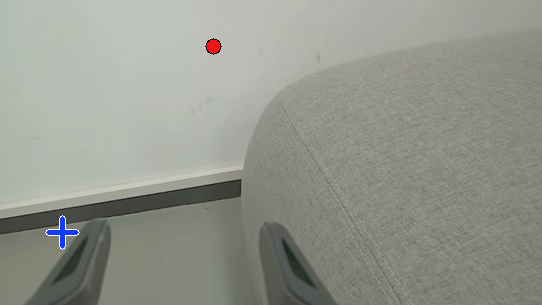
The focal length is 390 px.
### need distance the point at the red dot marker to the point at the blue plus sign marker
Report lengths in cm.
44.7

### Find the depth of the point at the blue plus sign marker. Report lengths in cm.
66.5

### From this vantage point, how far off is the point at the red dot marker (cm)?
59.2

